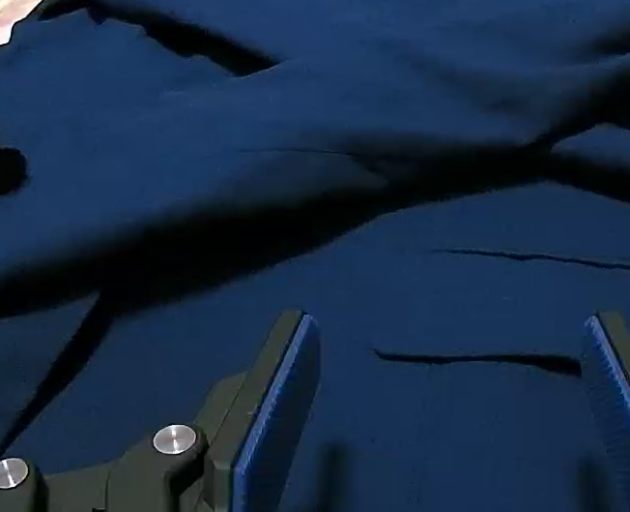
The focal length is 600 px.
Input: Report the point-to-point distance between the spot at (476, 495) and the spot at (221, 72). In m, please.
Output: About 0.20 m apart.
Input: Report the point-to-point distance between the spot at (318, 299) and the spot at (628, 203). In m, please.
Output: About 0.11 m apart.
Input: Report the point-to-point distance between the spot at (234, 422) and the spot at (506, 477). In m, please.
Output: About 0.08 m apart.
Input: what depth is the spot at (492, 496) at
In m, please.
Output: The spot at (492, 496) sits about 0.14 m away.
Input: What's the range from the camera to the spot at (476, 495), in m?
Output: Looks like 0.14 m.
